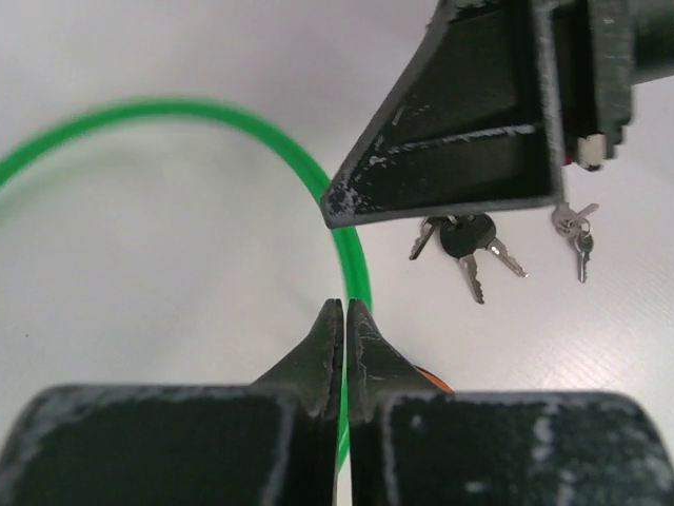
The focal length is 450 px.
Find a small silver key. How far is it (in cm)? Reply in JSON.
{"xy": [583, 242], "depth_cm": 28.6}
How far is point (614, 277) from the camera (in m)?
0.284
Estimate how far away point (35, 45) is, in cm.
30.7
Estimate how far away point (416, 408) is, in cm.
3.4
